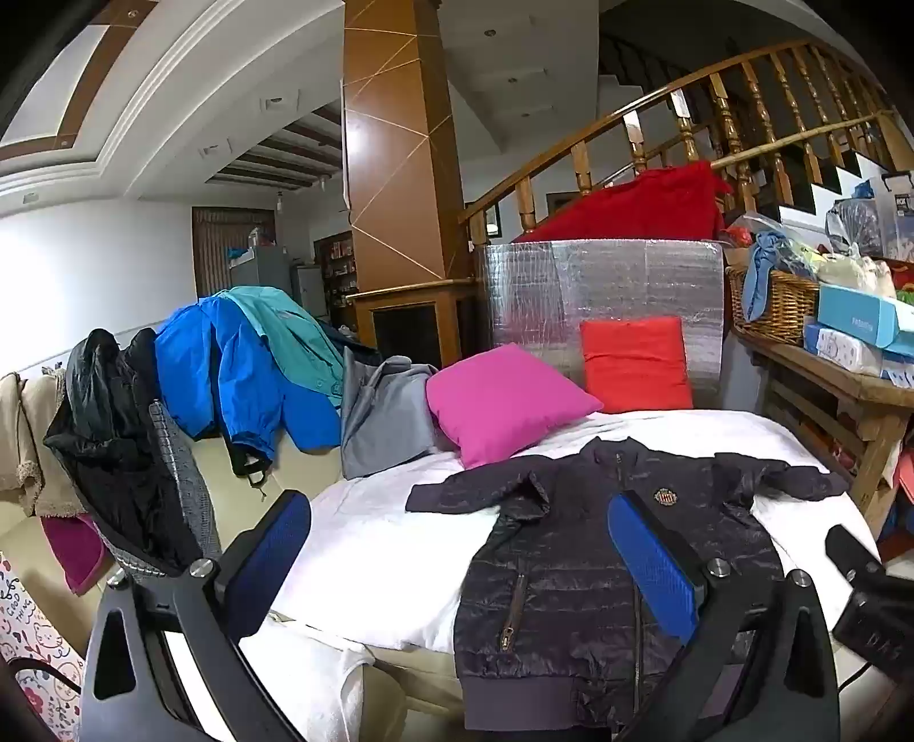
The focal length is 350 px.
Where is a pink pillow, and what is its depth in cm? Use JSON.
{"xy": [500, 400], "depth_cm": 90.4}
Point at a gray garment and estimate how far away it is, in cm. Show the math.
Position in the image: (388, 426)
Edge pixels: (341, 413), (430, 413)
Span in pixels = 430 − 341 = 89 px
Physical span ≈ 24.8 cm
Distance = focal length × physical span / span in pixels = 350 × 24.8 / 89 = 97.5 cm
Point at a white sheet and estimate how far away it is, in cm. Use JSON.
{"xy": [376, 575], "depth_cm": 53.7}
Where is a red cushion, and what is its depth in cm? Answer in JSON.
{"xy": [633, 359], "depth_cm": 116.2}
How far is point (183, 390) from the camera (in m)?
0.60
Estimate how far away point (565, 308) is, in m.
1.33
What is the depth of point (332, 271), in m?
5.24
